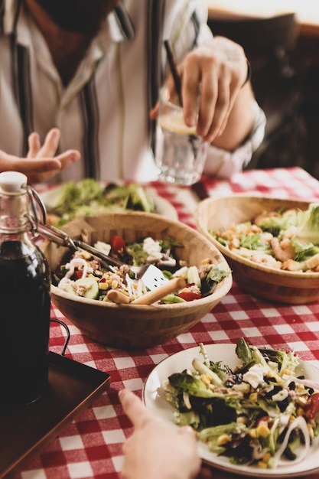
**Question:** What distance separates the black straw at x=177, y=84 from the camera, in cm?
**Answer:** 137.4cm

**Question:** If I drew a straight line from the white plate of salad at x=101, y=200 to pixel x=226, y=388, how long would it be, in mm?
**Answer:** 524mm

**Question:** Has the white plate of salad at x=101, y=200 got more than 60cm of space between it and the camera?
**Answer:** Yes

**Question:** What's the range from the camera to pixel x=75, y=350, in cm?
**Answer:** 101.1cm

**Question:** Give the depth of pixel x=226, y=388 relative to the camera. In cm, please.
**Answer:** 92.0cm

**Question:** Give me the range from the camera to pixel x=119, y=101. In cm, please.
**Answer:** 169.8cm

